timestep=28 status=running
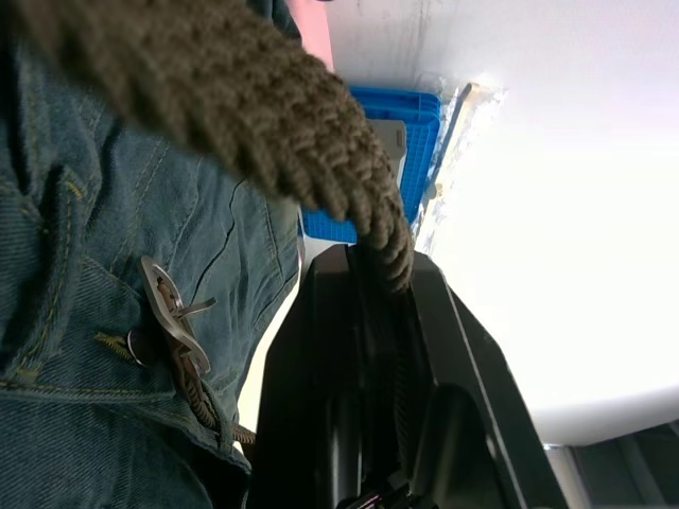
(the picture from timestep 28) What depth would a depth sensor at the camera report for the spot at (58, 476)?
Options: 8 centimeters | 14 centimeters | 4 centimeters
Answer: 14 centimeters
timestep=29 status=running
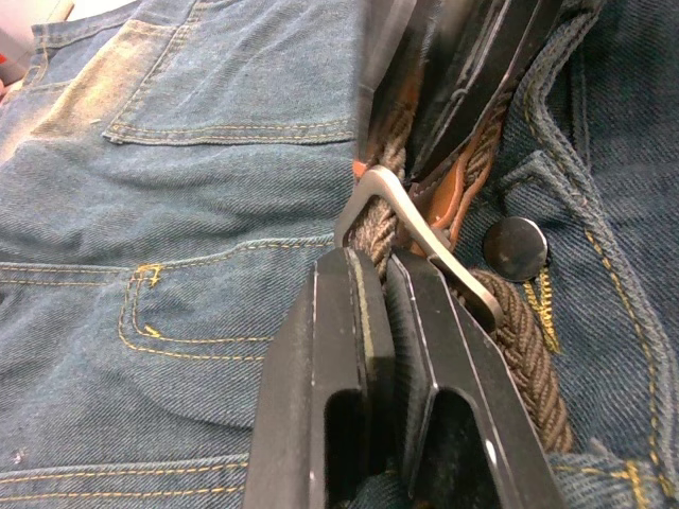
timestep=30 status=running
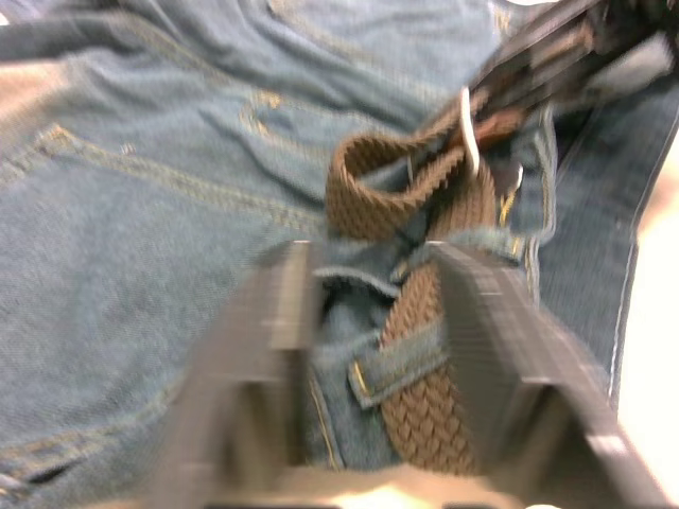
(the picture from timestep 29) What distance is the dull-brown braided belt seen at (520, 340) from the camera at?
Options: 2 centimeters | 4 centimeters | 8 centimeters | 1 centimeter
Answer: 8 centimeters
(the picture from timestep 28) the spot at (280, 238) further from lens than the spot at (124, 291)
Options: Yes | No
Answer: Yes
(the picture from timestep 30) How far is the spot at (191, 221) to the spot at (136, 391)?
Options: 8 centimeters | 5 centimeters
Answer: 8 centimeters
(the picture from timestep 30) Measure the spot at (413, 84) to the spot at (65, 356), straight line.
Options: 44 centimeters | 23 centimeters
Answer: 23 centimeters
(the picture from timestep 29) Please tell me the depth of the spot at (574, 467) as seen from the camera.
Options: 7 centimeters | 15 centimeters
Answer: 7 centimeters
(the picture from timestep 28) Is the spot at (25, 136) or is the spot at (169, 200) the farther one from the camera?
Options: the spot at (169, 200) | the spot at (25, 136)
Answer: the spot at (169, 200)
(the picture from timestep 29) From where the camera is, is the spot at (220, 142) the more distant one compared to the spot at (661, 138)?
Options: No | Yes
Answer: Yes
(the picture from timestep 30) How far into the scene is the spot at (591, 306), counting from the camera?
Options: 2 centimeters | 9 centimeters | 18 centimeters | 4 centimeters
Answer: 18 centimeters
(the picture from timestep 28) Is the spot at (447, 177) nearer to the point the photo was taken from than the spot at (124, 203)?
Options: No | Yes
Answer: No
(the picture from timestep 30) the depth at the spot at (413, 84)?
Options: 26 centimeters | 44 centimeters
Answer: 26 centimeters
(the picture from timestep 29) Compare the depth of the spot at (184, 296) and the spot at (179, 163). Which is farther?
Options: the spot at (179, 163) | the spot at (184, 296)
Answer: the spot at (179, 163)
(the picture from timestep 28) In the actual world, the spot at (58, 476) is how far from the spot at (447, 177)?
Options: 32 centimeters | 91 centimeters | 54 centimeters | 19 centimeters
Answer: 91 centimeters
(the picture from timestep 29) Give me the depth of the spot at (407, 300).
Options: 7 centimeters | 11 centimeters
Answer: 7 centimeters
